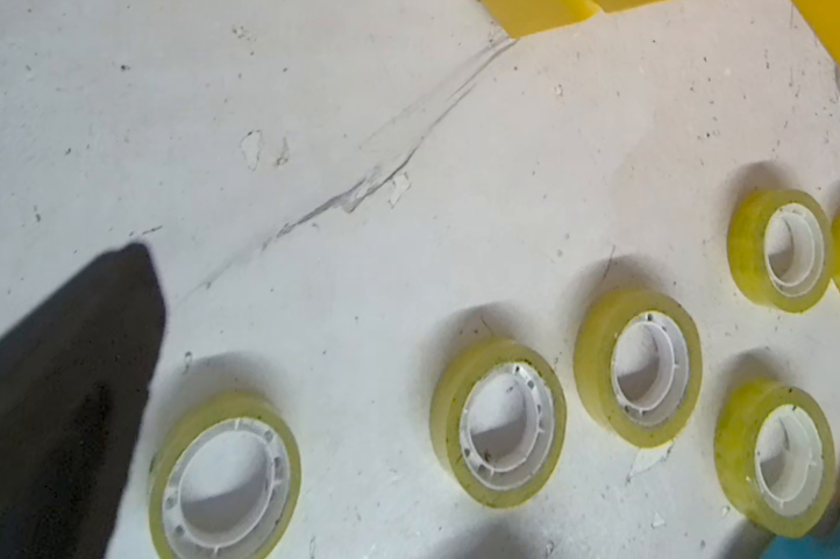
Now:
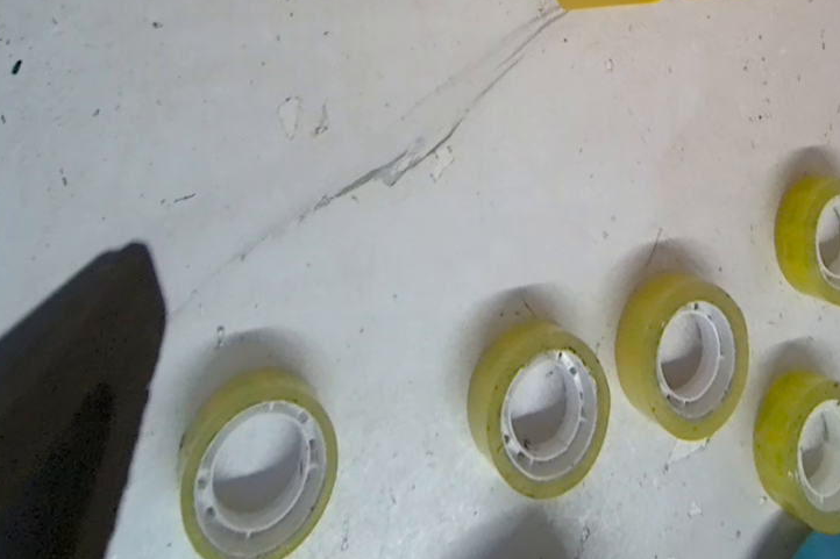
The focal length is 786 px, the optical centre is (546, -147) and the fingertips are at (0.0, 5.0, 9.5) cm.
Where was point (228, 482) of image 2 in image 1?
[196, 502]
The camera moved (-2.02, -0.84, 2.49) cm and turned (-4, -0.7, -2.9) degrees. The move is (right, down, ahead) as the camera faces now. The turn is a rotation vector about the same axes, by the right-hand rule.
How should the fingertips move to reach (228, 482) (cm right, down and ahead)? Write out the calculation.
Match in image 1: (196, 502)
Lens distortion: small
Without the rotation = (196, 502) rotated by (4, 0.7, 2.9) degrees = (196, 395)
Shift in y = 395 - 482 = -87 px
Pixels from centre = 395 - (-147) = 542 px
Depth = (focal length × move down - pixels from centre × move ahead) / shift = (786 × (-0.84) - 542 × 2.49) / (-87) = (-660.24 - 1349.58) / (-87) = -2009.82 / (-87) = 23.1 cm
Right of the camera ≈ -9.3 cm
Down from the camera ≈ 17.4 cm
From the fingertips = (right, down, depth) - fingertips = (-9.3, 17.4, 23.1) - (0.0, 5.0, 9.5) = (-9.3, 12.4, 13.6) cm
If I closed now, would that point be between the fingertips? no
